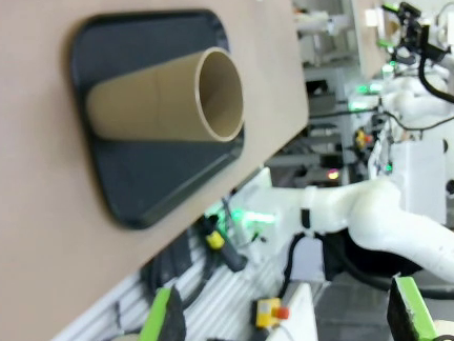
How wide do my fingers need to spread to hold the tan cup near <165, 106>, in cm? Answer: 7.3
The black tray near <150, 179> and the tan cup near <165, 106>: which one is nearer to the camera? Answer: tan cup
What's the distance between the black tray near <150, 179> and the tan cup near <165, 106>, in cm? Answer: 18.1
